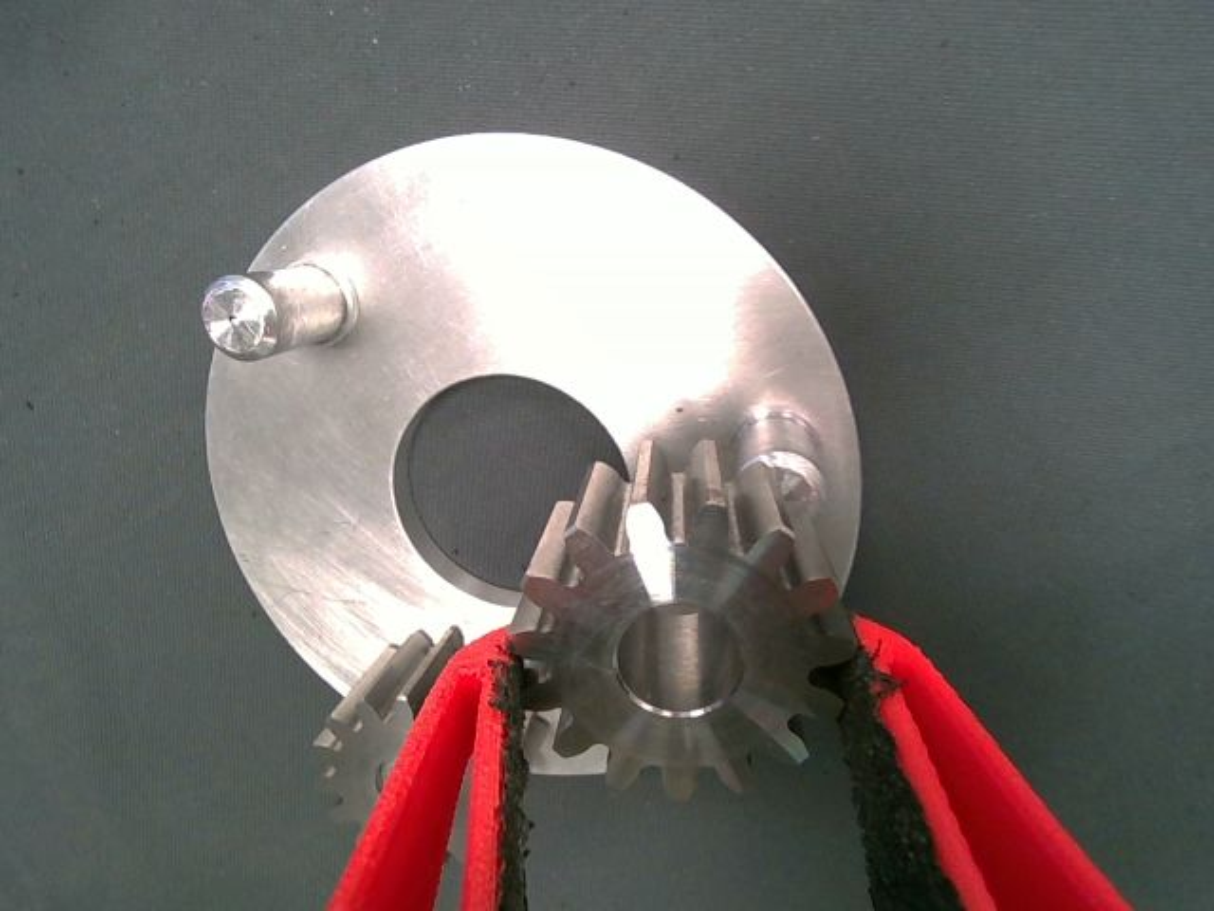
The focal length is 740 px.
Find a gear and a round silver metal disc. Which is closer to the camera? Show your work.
Gear: at (676, 621), depth ≈ 8.5 cm
Round silver metal disc: at (558, 264), depth ≈ 13.4 cm
Comparison: 8.5 < 13.4
Answer: gear
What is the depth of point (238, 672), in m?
0.185
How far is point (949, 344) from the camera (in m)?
0.133
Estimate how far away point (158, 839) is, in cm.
20.9
